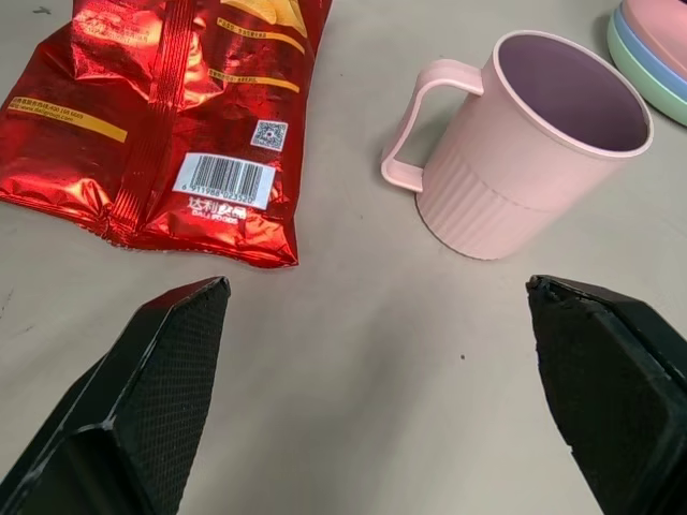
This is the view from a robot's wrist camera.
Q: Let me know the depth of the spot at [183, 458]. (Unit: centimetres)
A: Around 7.5 centimetres.
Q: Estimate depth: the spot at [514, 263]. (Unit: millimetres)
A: Around 251 millimetres.
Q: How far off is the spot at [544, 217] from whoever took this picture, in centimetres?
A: Around 21.6 centimetres.
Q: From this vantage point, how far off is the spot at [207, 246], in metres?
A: Around 0.198 metres.
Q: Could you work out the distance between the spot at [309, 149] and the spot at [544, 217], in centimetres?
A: Around 13.5 centimetres.
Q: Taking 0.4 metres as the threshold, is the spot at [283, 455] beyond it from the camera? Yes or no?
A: No.
